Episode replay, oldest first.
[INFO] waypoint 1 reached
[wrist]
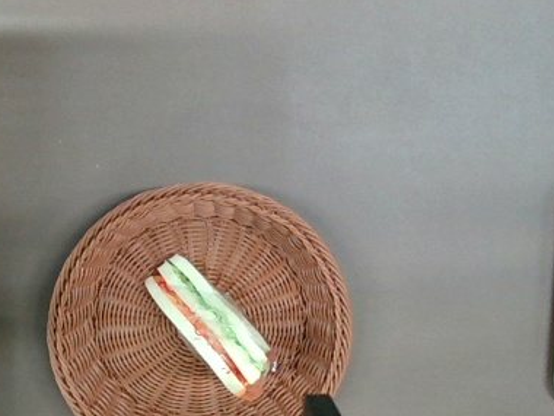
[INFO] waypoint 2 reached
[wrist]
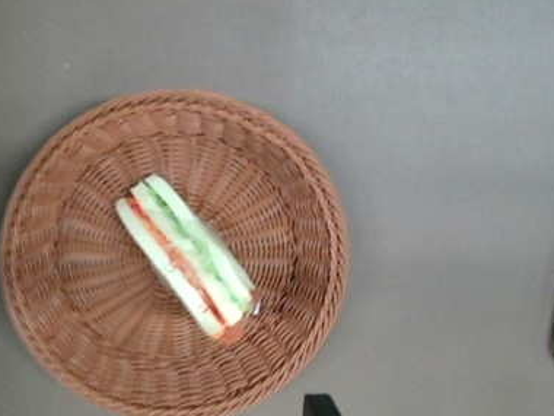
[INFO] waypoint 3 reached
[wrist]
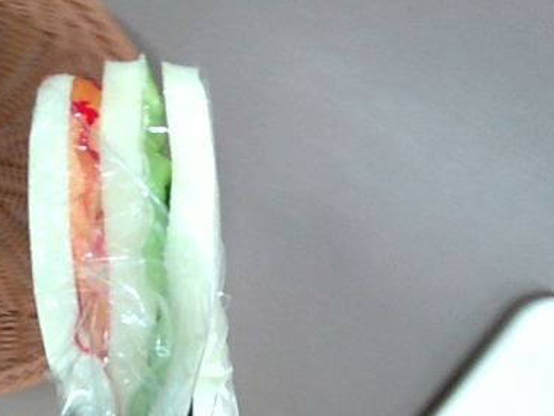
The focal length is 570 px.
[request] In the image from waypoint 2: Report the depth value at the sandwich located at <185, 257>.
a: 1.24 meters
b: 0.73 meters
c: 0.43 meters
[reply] c
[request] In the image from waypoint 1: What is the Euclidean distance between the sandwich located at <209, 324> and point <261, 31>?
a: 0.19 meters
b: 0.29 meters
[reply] b
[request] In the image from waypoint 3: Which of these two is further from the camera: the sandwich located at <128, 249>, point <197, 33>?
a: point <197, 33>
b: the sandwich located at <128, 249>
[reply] a
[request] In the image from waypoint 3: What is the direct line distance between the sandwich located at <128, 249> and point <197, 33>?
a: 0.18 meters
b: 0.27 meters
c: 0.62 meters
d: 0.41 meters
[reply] b
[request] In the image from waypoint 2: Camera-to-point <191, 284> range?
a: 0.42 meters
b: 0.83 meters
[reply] a
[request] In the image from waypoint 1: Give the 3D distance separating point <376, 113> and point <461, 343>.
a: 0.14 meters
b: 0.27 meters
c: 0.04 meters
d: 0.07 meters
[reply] b
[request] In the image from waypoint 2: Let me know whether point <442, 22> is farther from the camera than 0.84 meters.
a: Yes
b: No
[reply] b
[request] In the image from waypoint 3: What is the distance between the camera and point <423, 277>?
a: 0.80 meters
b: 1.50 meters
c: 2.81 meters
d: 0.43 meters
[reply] d
